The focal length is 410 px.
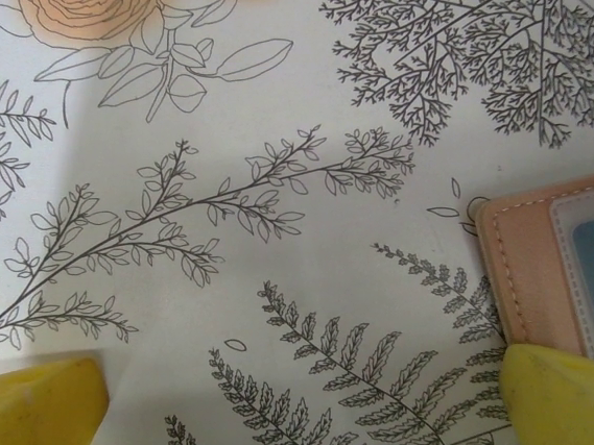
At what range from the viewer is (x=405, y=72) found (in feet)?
0.340

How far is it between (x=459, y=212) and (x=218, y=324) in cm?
6.5

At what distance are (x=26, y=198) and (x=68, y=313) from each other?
0.030 m

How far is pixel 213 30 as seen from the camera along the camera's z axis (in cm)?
10.2

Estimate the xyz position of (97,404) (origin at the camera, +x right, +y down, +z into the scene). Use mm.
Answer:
(-47, 43, 94)

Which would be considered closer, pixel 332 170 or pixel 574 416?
pixel 574 416

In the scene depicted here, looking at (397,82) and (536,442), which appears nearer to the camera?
(536,442)

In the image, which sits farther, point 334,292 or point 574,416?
point 334,292

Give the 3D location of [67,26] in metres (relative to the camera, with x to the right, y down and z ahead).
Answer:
(-0.058, -0.050, 0.101)

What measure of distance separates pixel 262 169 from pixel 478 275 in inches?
2.32

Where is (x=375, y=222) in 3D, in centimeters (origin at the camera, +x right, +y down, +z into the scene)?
(1.9, 0.0, 10.0)

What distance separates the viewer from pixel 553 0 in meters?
0.107

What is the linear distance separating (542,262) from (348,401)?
5.6 cm

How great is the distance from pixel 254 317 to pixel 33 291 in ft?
0.173

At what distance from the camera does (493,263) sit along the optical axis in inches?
3.77

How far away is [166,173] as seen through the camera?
9.9 centimetres

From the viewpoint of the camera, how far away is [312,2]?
4.11 inches

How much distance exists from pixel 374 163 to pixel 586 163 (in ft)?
0.179

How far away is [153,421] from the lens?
93 millimetres

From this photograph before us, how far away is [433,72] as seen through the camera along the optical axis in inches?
4.10

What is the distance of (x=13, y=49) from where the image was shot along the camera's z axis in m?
0.100
